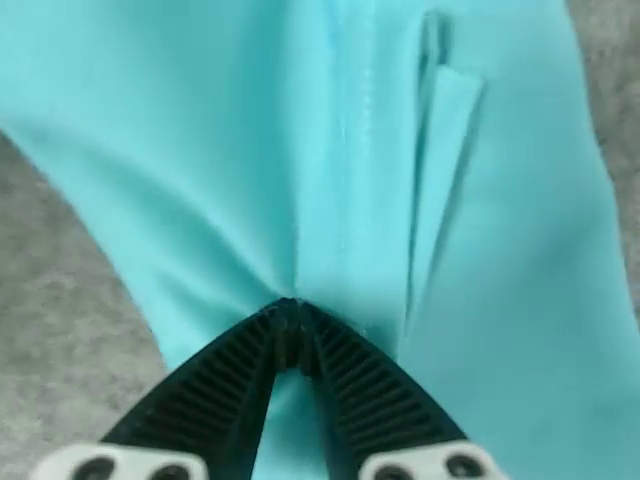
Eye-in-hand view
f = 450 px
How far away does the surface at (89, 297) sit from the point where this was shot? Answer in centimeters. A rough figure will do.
The depth of the surface at (89, 297) is 13 cm.

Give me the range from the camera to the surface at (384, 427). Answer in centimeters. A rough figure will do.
The distance from the camera to the surface at (384, 427) is 9 cm.

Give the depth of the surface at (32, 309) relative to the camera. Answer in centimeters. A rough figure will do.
The camera's distance to the surface at (32, 309) comes out to 13 cm.

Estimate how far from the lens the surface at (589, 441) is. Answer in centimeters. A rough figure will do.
The estimated depth of the surface at (589, 441) from the camera is 14 cm.

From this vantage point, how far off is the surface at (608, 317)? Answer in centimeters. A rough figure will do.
The camera is separated from the surface at (608, 317) by 13 cm.

